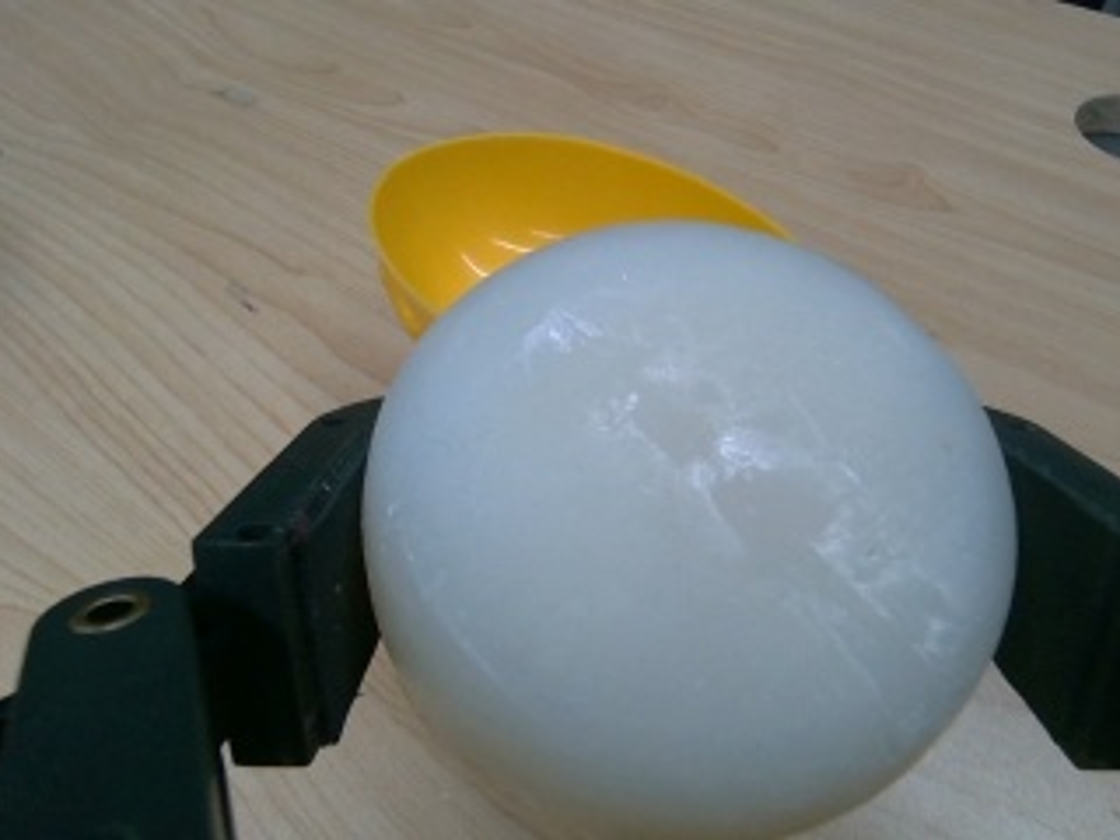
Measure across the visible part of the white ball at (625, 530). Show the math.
Physical size ≈ 6.2 cm
Endpoints: (365, 530), (1013, 530)
Size in the image = 1013 - 365 = 648 px
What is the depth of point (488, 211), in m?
0.213
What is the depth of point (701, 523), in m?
0.066
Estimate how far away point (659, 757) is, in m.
0.062
